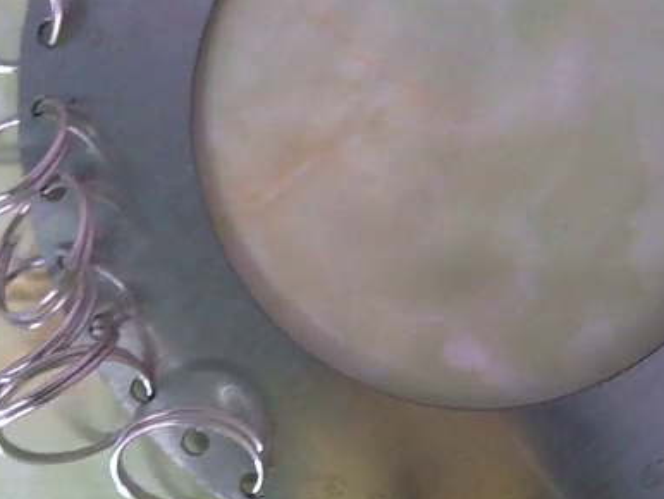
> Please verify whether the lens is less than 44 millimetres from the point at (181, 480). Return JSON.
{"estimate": false}
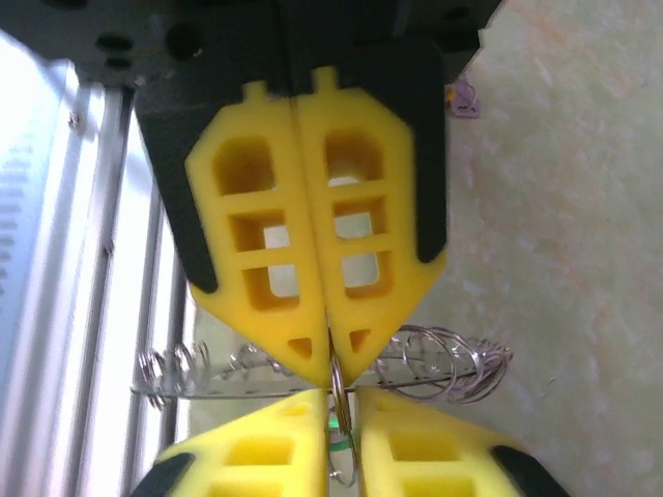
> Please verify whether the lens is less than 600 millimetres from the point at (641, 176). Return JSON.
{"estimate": true}
